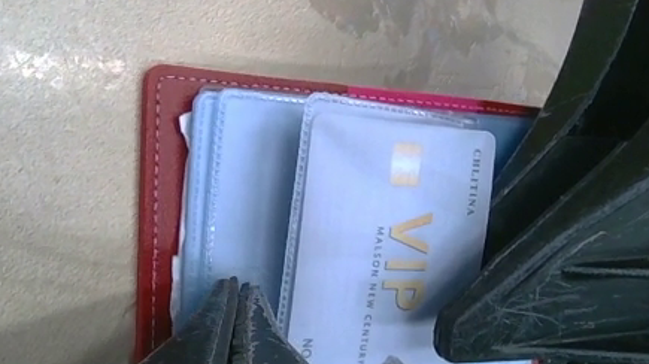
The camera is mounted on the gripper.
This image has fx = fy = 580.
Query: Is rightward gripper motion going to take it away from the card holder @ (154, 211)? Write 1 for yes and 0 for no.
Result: 1
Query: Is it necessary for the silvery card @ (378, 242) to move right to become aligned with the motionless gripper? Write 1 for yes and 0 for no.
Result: 0
